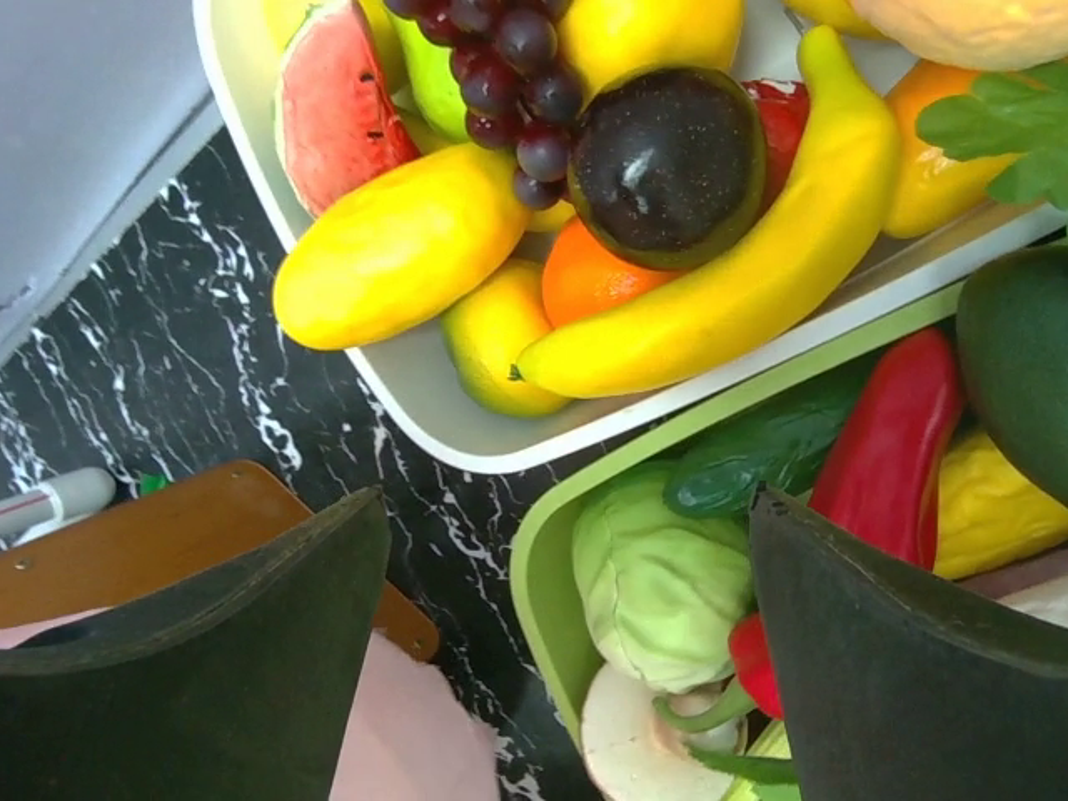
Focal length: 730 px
from the camera's view, the glossy dark round toy fruit at pixel (x=670, y=137) is, relative to the red pepper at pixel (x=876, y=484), on the left.
In this photo, the way the red pepper must go, left or right, to reach the green tray at pixel (x=541, y=574) is left.
Judged by distance to the camera, the green tray at pixel (x=541, y=574) versus the glossy dark round toy fruit at pixel (x=670, y=137) is farther.
In this shot, the vertical image direction of the glossy dark round toy fruit at pixel (x=670, y=137) with respect to the green tray at pixel (x=541, y=574) is up.
